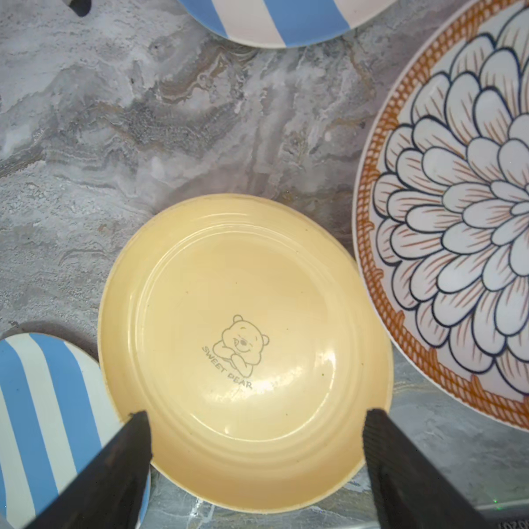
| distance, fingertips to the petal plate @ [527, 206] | 18.5 centimeters |
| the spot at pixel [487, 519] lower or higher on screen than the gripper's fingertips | lower |
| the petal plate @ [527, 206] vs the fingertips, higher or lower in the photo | higher |
